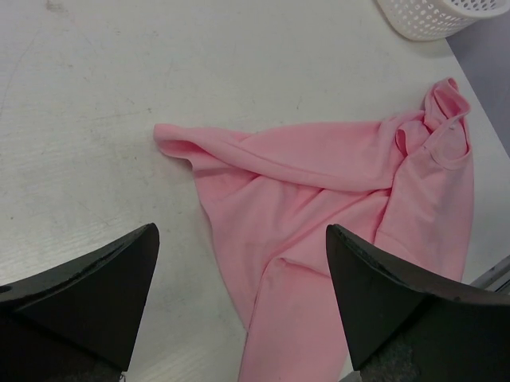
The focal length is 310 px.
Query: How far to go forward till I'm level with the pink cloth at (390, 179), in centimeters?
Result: 17.5 cm
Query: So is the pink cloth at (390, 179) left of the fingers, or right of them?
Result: right
